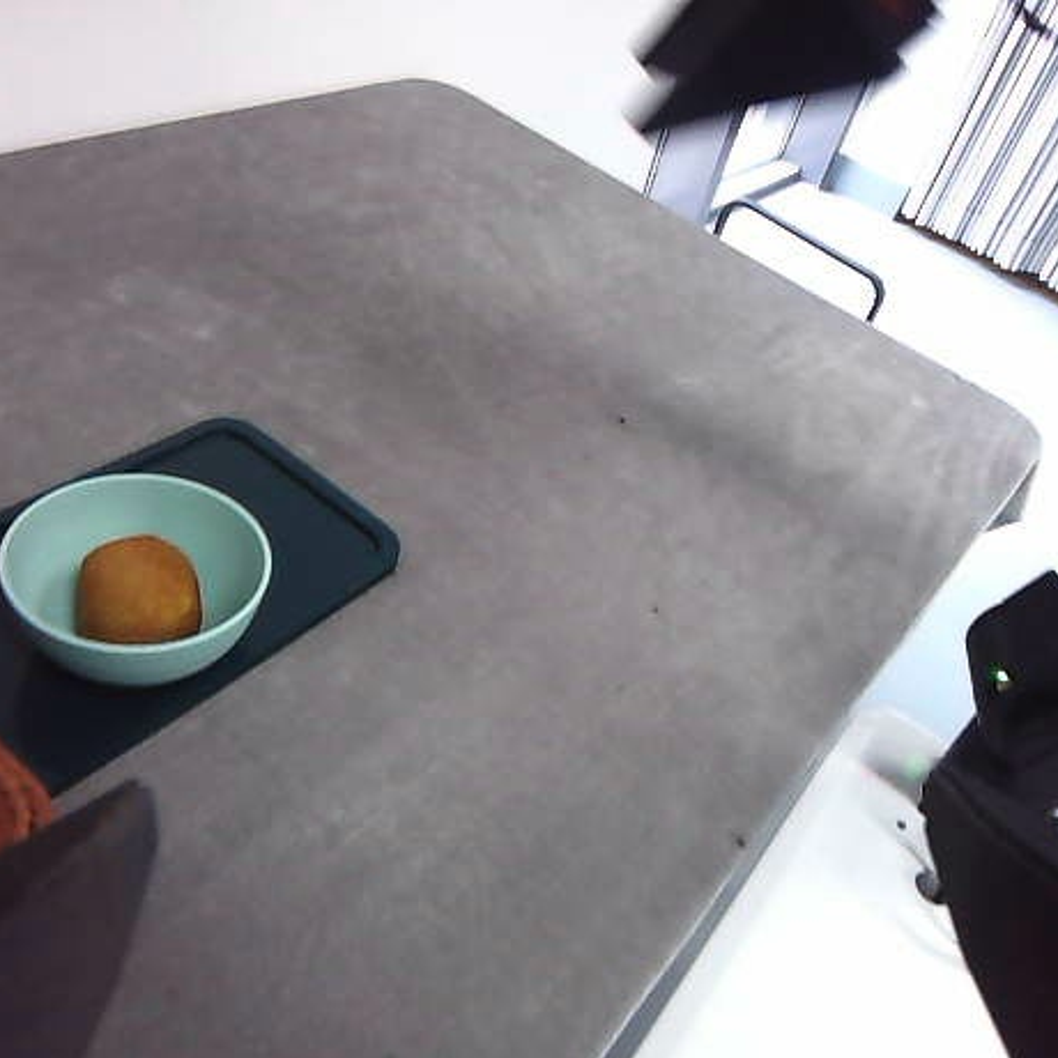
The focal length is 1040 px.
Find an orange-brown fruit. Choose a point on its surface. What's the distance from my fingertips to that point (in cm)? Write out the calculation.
Where the fingertips would meet: at (554, 804), depth: about 12.3 cm
Orange-brown fruit: at (139, 589), depth: about 50.0 cm
Forward = object depth - fingertip depth = 50.0 - 12.3 = 37.7 cm
Right of the fingertips: about -19.5 cm
Down from the fingertips: about -1.2 cm
Total distance = sqrt(forward^2 + right^2 + down^2) = sqrt(37.7^2 + (-19.5)^2 + (-1.2)^2) = 42.5 cm
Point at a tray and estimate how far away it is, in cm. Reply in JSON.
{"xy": [311, 539], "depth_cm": 61.4}
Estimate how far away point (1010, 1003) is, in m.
0.104
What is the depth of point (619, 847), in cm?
51.5
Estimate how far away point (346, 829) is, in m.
0.486
